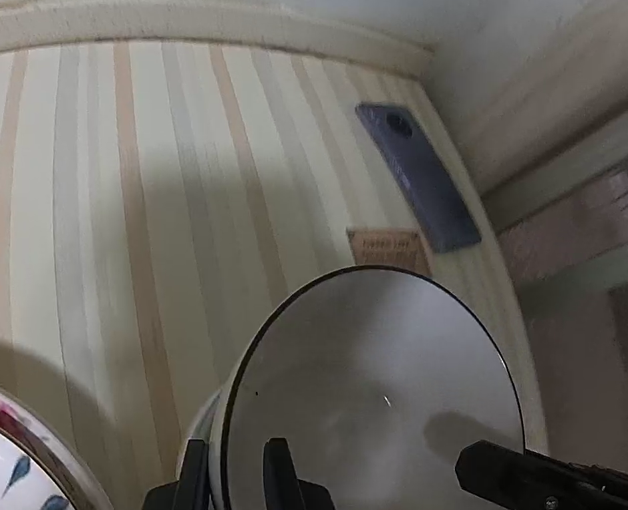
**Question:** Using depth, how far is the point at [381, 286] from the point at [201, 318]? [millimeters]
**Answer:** 132 millimeters.

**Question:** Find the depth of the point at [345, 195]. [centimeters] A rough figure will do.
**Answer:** 33 centimeters.

